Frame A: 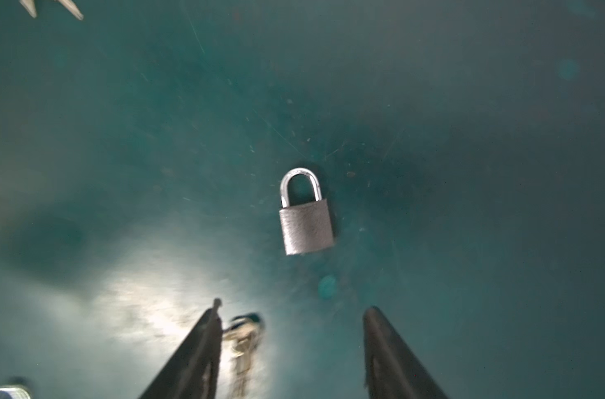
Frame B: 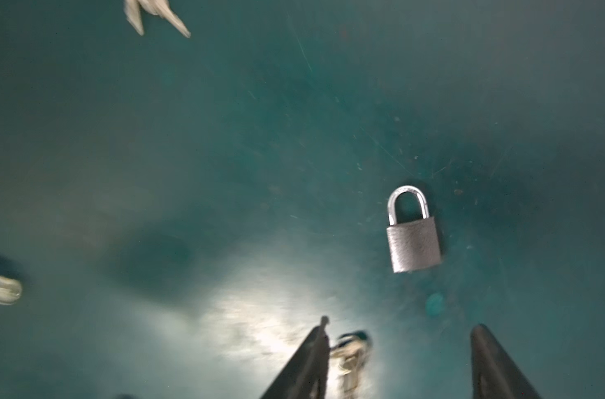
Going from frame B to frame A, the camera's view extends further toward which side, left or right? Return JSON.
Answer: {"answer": "right"}
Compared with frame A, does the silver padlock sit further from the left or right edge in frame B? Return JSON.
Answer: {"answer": "left"}
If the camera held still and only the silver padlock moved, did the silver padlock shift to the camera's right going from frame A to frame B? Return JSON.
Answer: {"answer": "yes"}
